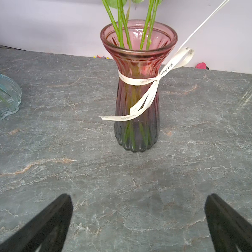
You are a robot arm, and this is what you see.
- fingertip distance (the cream ribbon at column 142, row 81): 14.7 cm.
